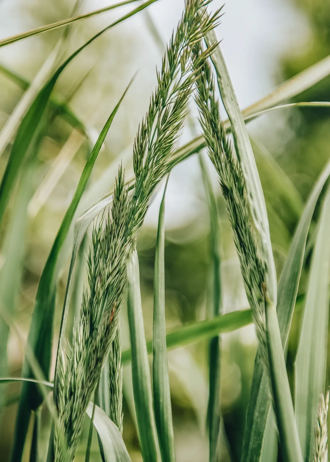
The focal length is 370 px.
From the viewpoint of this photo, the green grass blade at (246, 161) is 16.2 centimetres away.
